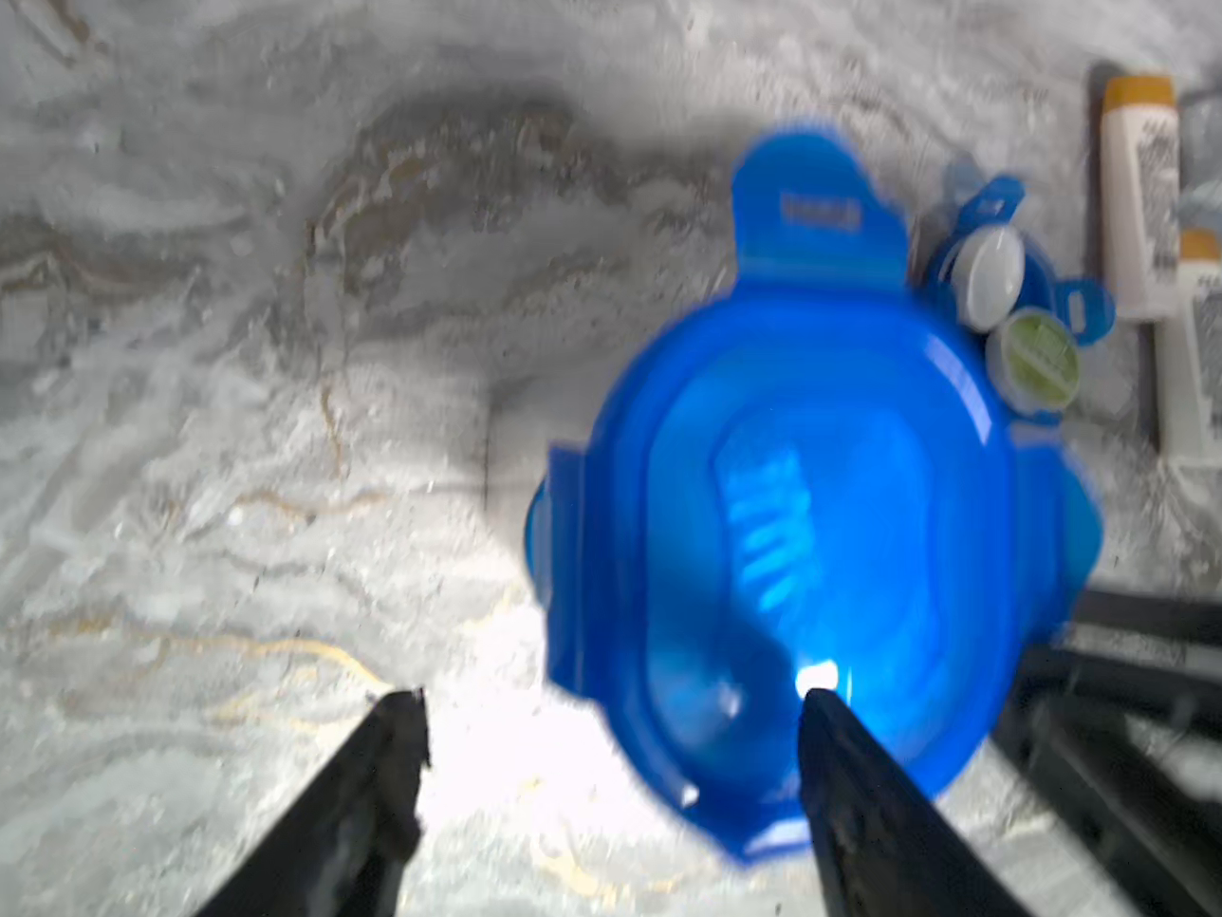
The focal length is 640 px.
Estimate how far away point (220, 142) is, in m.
0.202
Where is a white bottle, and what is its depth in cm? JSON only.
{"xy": [1138, 133], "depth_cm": 33.0}
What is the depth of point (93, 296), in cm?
18.8
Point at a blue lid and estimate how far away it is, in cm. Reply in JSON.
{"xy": [778, 529], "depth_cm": 11.7}
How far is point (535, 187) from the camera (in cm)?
23.6
